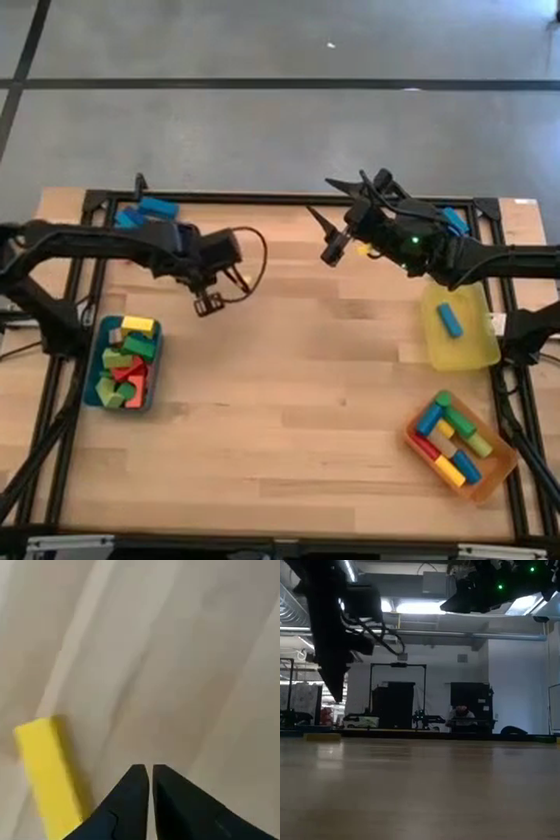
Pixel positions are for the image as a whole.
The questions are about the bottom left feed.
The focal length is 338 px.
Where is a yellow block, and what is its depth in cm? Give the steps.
Position in the image: (49, 779)
Opposite edges: (31, 785), (74, 771)
Span in the image = sqrt((74 - 31)^2 + (785 - 771)^2) = 45 px
Real span ≈ 2.6 cm
Distance from the camera = focal length * real span / span in the image = 338 * 2.6 / 45 = 19.5 cm
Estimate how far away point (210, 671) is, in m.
0.169
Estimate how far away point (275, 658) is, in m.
0.160
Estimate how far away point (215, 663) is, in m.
0.168
